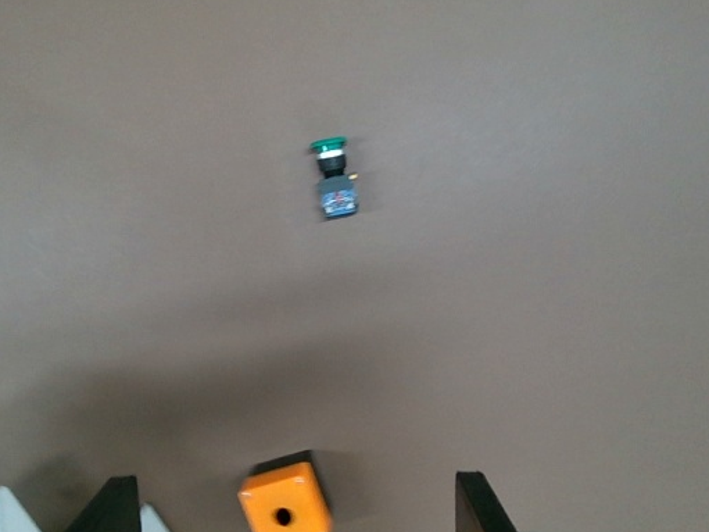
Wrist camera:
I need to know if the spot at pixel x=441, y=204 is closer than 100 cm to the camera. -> yes
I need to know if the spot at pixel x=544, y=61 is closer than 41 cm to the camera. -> no
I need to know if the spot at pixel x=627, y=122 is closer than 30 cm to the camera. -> no
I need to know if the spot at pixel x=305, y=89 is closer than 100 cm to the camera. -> yes
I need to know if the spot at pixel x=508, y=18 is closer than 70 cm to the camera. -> yes
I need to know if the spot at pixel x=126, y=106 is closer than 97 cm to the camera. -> yes
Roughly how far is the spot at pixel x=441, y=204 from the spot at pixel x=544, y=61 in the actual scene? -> About 17.1 cm, straight-line.
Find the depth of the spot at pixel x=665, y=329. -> Around 56.9 cm.
